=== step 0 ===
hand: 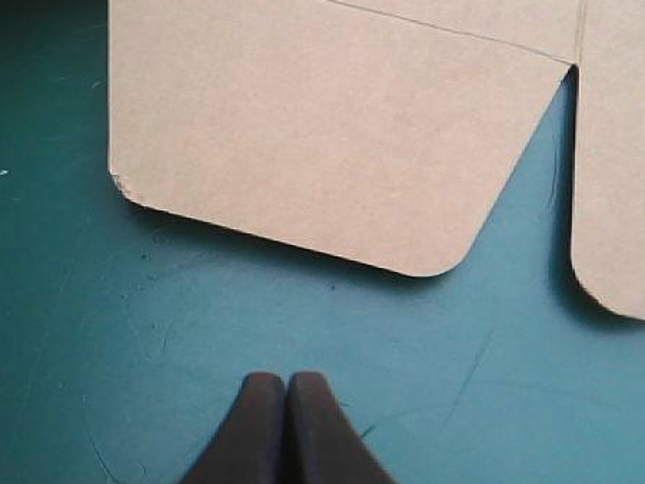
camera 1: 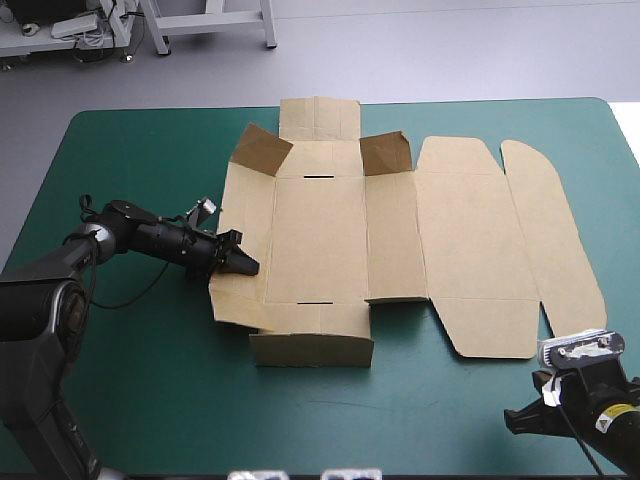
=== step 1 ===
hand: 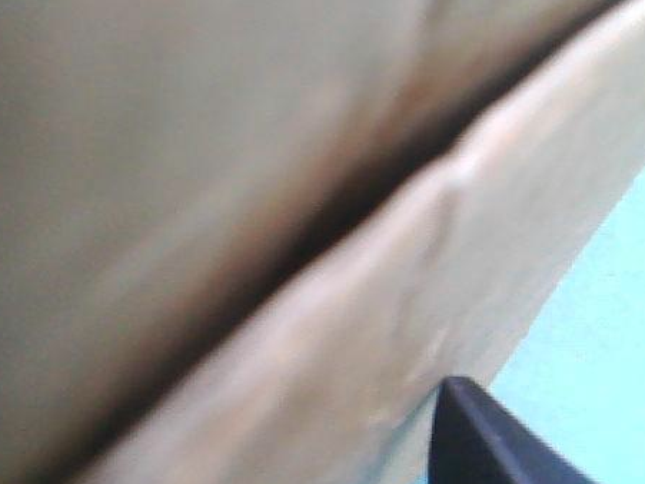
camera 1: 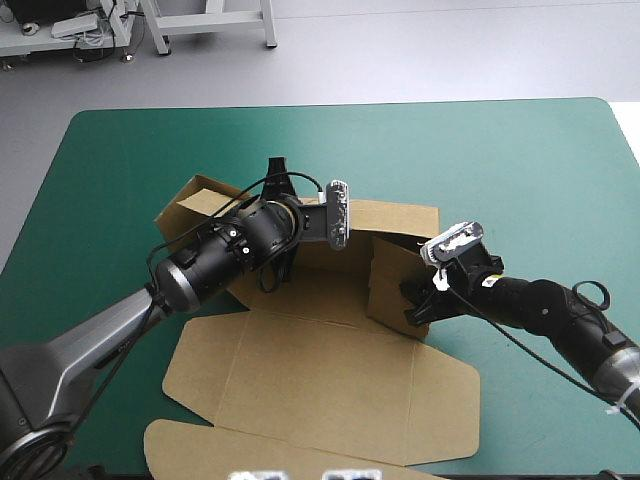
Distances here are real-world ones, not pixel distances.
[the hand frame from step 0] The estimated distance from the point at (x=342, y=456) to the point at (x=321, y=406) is 14 mm.
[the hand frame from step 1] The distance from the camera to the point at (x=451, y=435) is 110 mm.
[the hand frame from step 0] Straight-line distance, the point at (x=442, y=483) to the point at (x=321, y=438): 96 mm.
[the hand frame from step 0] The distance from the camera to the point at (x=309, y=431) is 97 mm.
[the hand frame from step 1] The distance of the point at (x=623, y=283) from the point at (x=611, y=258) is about 9 mm.
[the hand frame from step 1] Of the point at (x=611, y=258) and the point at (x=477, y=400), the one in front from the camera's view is the point at (x=477, y=400).
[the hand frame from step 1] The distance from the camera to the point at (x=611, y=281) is 236 mm.
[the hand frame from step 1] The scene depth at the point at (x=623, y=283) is 236 mm.
